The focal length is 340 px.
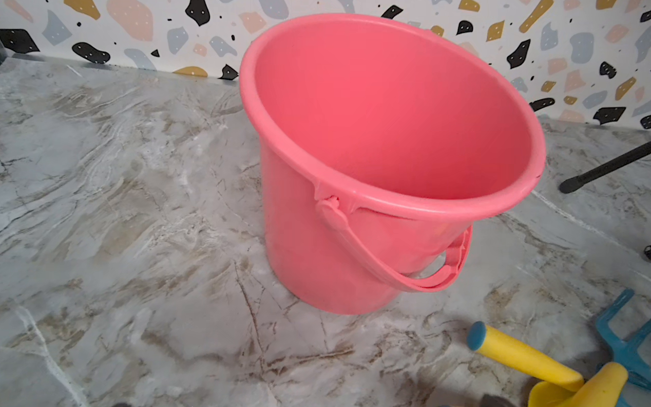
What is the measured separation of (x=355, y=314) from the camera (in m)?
0.328

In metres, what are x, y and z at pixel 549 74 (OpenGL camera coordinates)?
(0.372, 0.199, -0.606)

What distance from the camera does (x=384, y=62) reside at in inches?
12.68

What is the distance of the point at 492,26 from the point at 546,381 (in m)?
0.460

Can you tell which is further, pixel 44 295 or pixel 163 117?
pixel 163 117

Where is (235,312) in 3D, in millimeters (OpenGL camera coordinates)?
(-82, -93, -305)

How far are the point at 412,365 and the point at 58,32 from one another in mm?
594

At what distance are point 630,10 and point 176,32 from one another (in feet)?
2.168

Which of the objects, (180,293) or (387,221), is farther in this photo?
(180,293)

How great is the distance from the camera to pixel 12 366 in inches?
9.61

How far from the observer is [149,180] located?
0.378m

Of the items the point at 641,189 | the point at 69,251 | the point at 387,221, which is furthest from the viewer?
the point at 641,189

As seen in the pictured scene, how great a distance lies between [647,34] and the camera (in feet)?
1.867

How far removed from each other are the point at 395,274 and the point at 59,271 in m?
0.293

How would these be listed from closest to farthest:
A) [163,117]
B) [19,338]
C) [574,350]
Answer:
[19,338] < [574,350] < [163,117]

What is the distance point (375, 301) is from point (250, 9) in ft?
1.324

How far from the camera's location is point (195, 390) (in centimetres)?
26.1

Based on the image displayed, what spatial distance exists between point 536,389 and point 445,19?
461 mm

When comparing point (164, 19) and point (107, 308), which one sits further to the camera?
point (164, 19)

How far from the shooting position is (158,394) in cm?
25.3

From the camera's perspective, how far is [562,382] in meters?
0.307

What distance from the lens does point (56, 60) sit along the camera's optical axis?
0.481 metres

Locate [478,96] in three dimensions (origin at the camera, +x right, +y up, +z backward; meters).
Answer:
(0.126, 0.081, -0.296)
